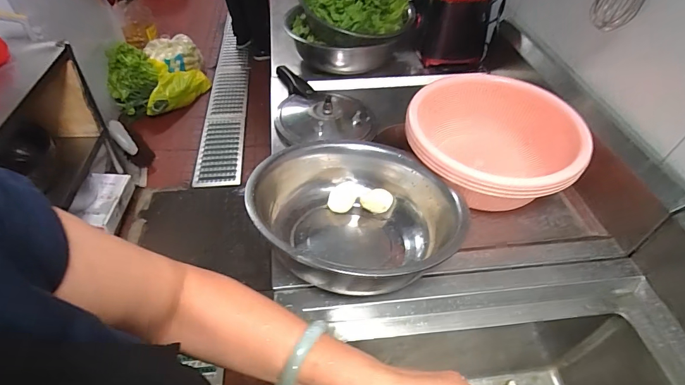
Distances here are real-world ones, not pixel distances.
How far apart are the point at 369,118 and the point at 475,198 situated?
408 millimetres

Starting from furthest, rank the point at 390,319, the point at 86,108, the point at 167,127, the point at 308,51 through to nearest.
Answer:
the point at 167,127
the point at 86,108
the point at 308,51
the point at 390,319

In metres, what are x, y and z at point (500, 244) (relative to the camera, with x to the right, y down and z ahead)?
(0.307, 0.102, 0.748)

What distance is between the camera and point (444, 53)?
1.180m

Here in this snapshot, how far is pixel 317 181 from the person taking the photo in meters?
0.778

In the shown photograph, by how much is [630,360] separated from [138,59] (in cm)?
244.9

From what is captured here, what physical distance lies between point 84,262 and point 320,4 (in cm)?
91.5

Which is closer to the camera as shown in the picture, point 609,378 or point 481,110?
point 609,378

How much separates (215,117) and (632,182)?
2003 millimetres

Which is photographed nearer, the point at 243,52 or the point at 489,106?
the point at 489,106

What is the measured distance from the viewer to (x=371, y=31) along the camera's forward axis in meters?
1.003

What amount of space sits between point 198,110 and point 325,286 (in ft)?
6.419

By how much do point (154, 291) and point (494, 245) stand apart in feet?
2.049

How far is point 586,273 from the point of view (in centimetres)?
69.1

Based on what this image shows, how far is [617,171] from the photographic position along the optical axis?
0.712 meters

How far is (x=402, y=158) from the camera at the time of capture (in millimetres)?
776

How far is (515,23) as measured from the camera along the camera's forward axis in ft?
3.531

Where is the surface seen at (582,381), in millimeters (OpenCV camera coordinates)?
(487, 385, 792)

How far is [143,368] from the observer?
22.3cm

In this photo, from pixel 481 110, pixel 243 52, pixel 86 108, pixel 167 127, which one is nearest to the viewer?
pixel 481 110

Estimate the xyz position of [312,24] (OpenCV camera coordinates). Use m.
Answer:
(-0.084, -0.466, 1.037)

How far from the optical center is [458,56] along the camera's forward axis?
118.6 centimetres

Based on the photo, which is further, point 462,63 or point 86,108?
point 86,108
